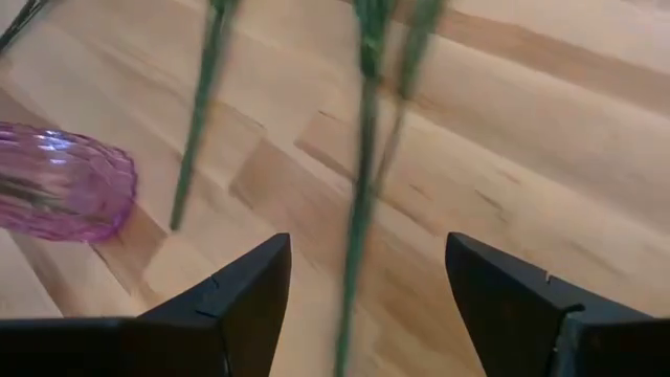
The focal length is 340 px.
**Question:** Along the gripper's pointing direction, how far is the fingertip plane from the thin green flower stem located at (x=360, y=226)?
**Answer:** 5.9 cm

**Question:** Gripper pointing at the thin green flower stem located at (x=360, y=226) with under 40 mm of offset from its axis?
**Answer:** yes

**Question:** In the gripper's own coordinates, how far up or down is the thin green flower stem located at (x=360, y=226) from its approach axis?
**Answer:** 2.3 cm down

